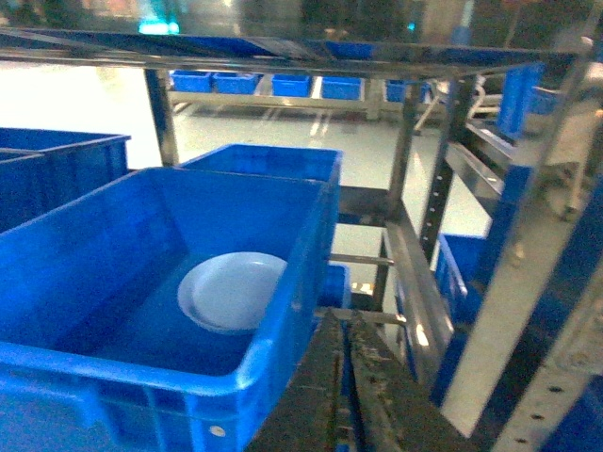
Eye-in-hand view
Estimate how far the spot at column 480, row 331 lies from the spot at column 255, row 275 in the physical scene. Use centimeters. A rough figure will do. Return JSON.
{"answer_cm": 41}
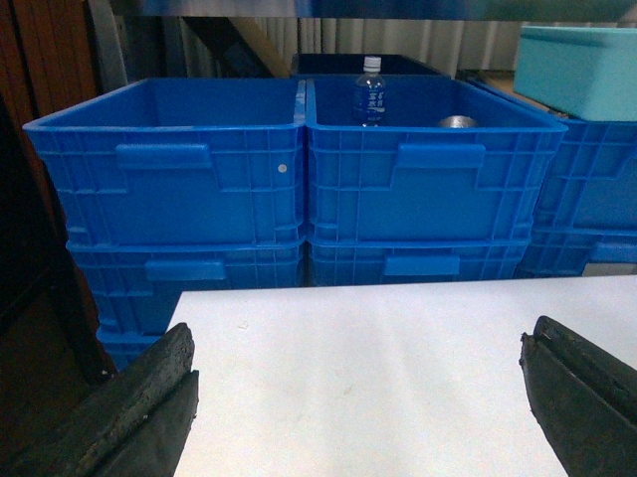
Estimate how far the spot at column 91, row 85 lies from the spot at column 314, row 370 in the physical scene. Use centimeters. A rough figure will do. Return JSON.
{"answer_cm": 73}
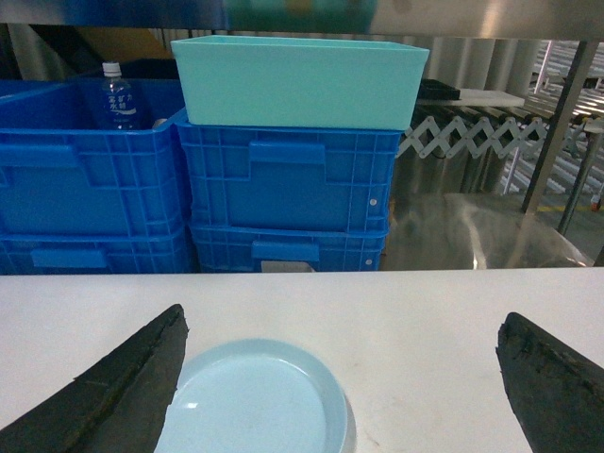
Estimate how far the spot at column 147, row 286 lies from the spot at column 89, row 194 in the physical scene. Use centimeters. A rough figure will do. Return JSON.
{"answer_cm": 15}
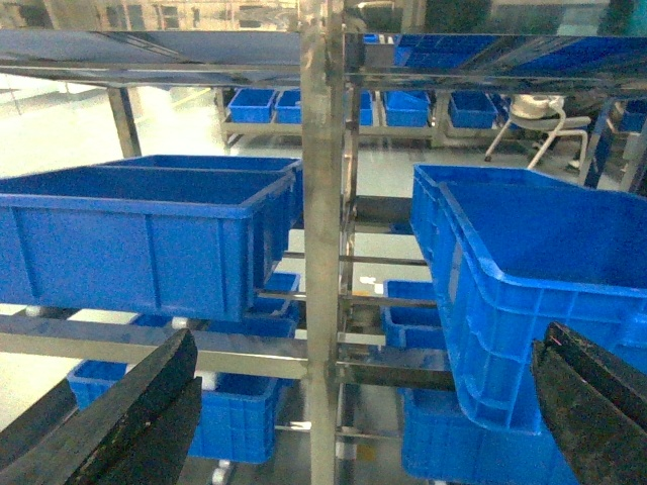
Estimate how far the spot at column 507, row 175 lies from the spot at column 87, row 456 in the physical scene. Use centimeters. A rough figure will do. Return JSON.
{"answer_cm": 126}
